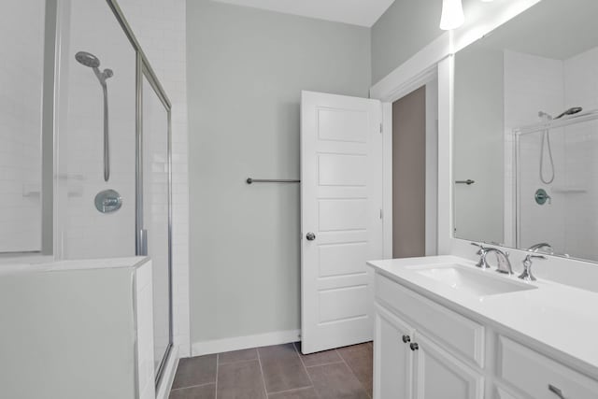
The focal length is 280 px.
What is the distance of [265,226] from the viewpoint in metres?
2.29

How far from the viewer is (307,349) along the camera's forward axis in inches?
83.7

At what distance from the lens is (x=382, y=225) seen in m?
2.39

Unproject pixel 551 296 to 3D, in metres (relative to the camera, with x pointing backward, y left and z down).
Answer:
(-0.93, -0.85, 0.32)

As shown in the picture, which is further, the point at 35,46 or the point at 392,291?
the point at 392,291

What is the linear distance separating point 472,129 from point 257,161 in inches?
58.6

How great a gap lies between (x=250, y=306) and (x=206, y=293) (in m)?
0.37

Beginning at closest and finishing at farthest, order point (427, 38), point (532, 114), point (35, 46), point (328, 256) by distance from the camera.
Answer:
point (35, 46) < point (532, 114) < point (427, 38) < point (328, 256)

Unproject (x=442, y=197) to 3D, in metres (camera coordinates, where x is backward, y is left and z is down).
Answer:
(-1.68, -0.87, -0.01)

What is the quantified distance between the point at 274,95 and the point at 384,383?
209 centimetres

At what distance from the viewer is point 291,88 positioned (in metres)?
2.35

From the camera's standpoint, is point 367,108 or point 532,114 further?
point 367,108

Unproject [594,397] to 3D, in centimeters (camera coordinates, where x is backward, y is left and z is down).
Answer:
(-56, -59, 40)

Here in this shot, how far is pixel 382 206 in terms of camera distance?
2.40 m

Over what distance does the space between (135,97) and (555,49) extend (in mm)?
1869

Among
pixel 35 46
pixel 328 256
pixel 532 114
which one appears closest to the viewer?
pixel 35 46

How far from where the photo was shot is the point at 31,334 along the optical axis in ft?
2.26

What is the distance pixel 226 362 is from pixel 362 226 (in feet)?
4.79

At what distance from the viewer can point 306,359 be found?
2070 millimetres

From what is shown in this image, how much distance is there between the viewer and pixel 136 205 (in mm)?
1391

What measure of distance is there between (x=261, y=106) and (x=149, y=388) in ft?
6.40

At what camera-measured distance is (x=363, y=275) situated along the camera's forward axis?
7.56 ft

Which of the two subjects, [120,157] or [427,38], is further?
[427,38]
